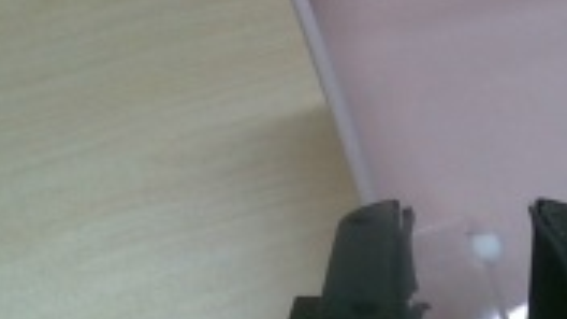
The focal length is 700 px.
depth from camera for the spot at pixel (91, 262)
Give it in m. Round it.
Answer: Roughly 0.22m
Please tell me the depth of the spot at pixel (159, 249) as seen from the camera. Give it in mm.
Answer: Roughly 225mm
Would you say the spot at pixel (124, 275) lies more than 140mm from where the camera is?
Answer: Yes
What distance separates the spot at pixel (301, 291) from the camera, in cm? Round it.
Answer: Roughly 22cm
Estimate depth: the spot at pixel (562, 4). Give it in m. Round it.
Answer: Roughly 0.20m
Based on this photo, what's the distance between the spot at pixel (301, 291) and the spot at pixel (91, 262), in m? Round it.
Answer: Roughly 0.06m
